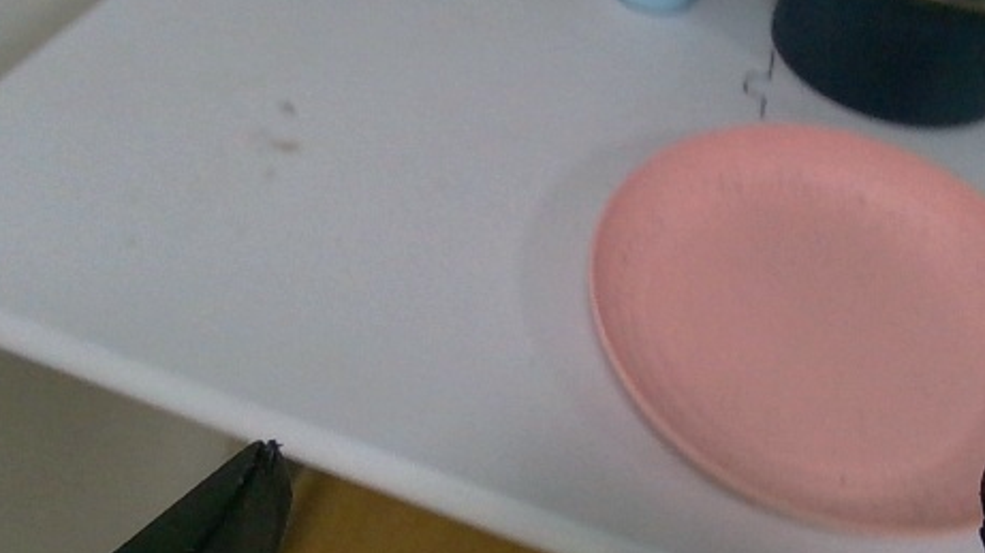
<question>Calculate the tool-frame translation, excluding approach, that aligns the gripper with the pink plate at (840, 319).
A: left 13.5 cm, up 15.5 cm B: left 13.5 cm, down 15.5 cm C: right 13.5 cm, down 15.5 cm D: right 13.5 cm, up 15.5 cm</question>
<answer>C</answer>
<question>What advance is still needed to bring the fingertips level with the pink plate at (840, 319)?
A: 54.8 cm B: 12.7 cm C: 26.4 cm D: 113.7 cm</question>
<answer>C</answer>
